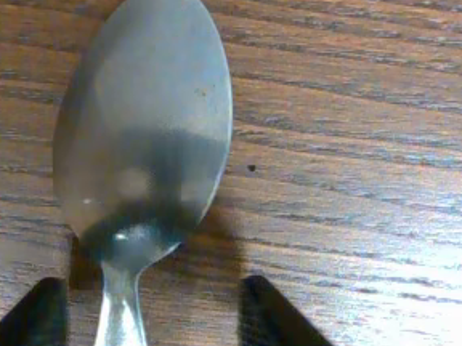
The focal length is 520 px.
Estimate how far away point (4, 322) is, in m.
0.07
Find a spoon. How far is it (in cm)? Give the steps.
Position in the image: (143, 127)
Endpoints: (54, 171), (203, 217)
Span in pixels = sqrt((203 - 54)**2 + (217 - 171)**2) = 156 px
Physical span ~ 2.8 cm
Distance = focal length * physical span / span in pixels = 520 * 2.8 / 156 = 9.3 cm
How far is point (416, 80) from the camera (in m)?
0.09
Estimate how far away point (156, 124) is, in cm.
8.9
